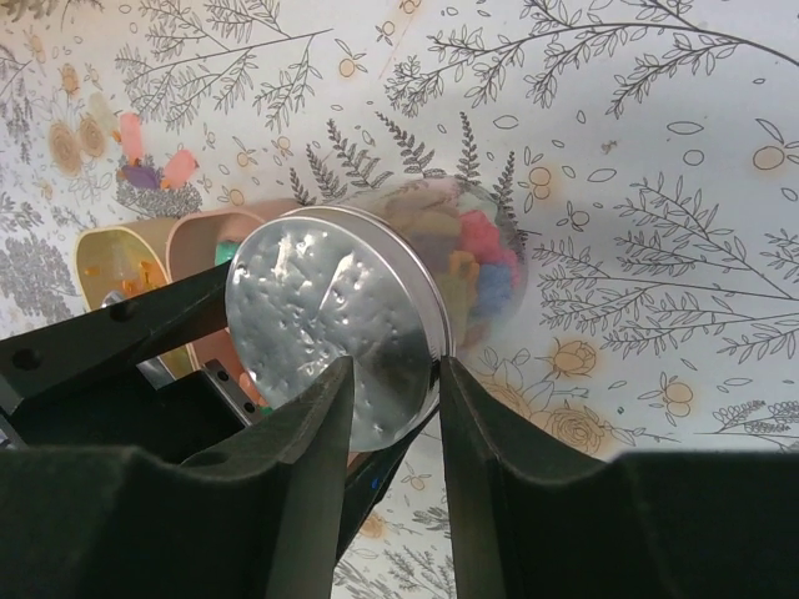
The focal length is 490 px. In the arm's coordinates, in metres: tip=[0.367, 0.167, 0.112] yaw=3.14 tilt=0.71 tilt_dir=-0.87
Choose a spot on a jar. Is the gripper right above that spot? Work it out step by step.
Jar: pixel (395, 280)
Spot straight below the gripper: (398, 365)
Gap right in the picture ≈ -0.001 m
Gap up in the picture ≈ 0.027 m
Picture right, in the arm's axes = (cos(yaw), sin(yaw)) = (cos(3.14), sin(3.14)) = (-1.000, 0.002)
Picture up, in the arm's axes = (-sin(yaw), cos(yaw)) = (-0.002, -1.000)
Move = gap right * picture right + gap up * picture up = -0.001 * (-1.000, 0.002) + 0.027 * (-0.002, -1.000) = (0.001, -0.027) m
Target = tip + move = (0.367, 0.167) + (0.001, -0.027) = (0.368, 0.140) m
Length of the move = sqrt(0.001^2 + (-0.027)^2) = 0.027 m
Lined up (within 0.02 m)? 0.027 >= 0.02, so no
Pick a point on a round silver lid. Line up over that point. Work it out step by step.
Round silver lid: pixel (326, 286)
Spot straight below the gripper: (398, 365)
Gap right in the picture ≈ -0.025 m
Gap up in the picture ≈ 0.022 m
Picture right, in the arm's axes = (cos(yaw), sin(yaw)) = (cos(3.14), sin(3.14)) = (-1.000, 0.002)
Picture up, in the arm's axes = (-sin(yaw), cos(yaw)) = (-0.002, -1.000)
Move = gap right * picture right + gap up * picture up = -0.025 * (-1.000, 0.002) + 0.022 * (-0.002, -1.000) = (0.025, -0.022) m
Target = tip + move = (0.367, 0.167) + (0.025, -0.022) = (0.392, 0.145) m
Length of the move = sqrt(0.025^2 + (-0.022)^2) = 0.033 m
Lined up before the move (within 0.02 m)? 0.033 >= 0.02, so no
